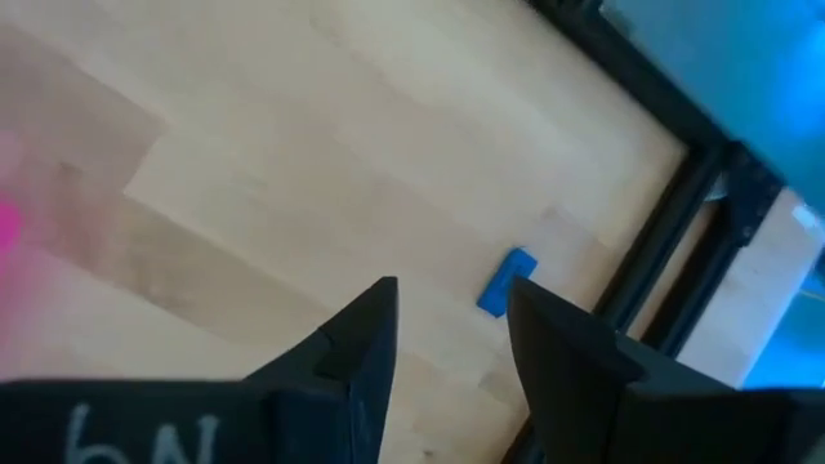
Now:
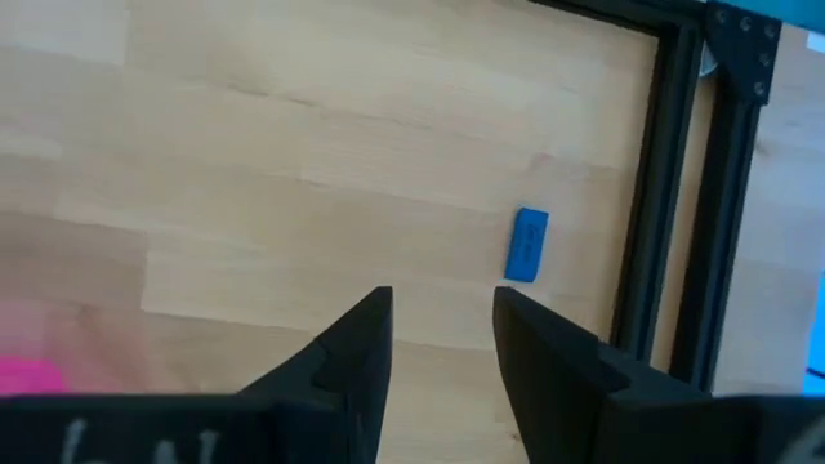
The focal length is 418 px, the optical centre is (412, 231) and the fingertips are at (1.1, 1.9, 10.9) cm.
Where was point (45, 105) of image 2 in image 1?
out of view
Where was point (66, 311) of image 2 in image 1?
[47, 162]
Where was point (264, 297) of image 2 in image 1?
[252, 232]
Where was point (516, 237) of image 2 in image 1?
[501, 272]
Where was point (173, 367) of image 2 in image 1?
[132, 261]
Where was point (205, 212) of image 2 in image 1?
[230, 127]
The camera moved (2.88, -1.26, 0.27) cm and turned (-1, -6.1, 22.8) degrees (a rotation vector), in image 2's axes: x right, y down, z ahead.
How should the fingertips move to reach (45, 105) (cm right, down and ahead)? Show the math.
In image 1: out of view, so can't triangulate
Estimated depth ~ 23.5 cm
Right of the camera ~ -20.9 cm
Down from the camera ~ -7.2 cm
From the fingertips = (right, down, depth) - fingertips = (-20.9, -7.2, 23.5) - (1.1, 1.9, 10.9) = (-22.0, -9.1, 12.6) cm
Is that point where the fingertips would close? no
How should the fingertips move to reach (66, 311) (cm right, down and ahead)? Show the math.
In image 1: (47, 162)
Lens distortion: small
With the camera's turn undone = (47, 162) rotated by (1, 6.1, -22.8) degrees = (119, 287)
Parallax in x = 119 - 66 = 53 px
Pixels from centre = 119 - 412 = -293 px
Depth = (focal length * move right - pixels from centre * move ahead) / parallax = (418 * 2.88 - (-293) * 0.27) / 53 = (1203.84 - (-79.11)) / 53 = 1282.95 / 53 = 24.2 cm
Right of the camera ~ -20.4 cm
Down from the camera ~ 4.7 cm
From the fingertips = (right, down, depth) - fingertips = (-20.4, 4.7, 24.2) - (1.1, 1.9, 10.9) = (-21.5, 2.8, 13.3) cm
Is that point where the fingertips would close? no
